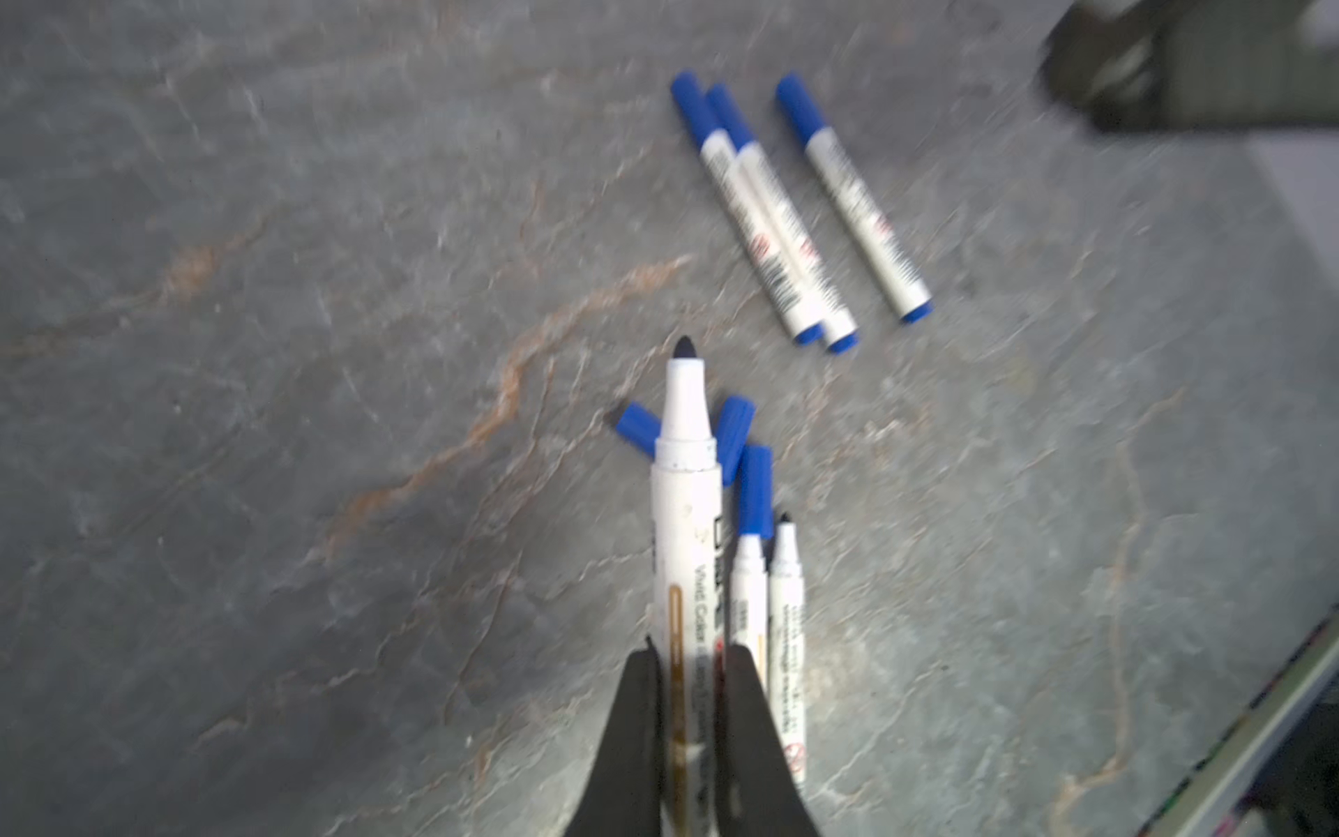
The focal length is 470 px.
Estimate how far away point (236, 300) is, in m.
0.167
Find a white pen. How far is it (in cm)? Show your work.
Position in the image: (685, 472)
Endpoints: (655, 587), (716, 586)
Apparent span = √((716 − 655)² + (587 − 586)²) = 61 px
Actual span ≈ 1.1 cm
Depth = focal length × actual span / apparent span = 470 × 1.1 / 61 = 8.5 cm
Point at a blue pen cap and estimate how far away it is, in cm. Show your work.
Position in the image: (797, 102)
Endpoints: (784, 78), (814, 133)
Apparent span = √((814 − 784)² + (133 − 78)²) = 63 px
Actual span ≈ 3.3 cm
Depth = focal length × actual span / apparent span = 470 × 3.3 / 63 = 24.6 cm
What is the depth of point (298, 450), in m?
0.161
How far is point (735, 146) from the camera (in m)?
0.226
